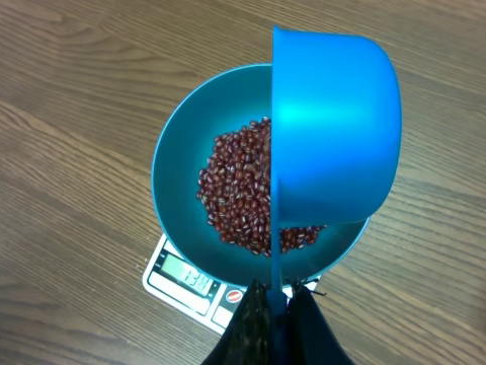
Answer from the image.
### Check whether the bowl at (228, 101) sits less than 10 centimetres away from the jaw tips.
No.

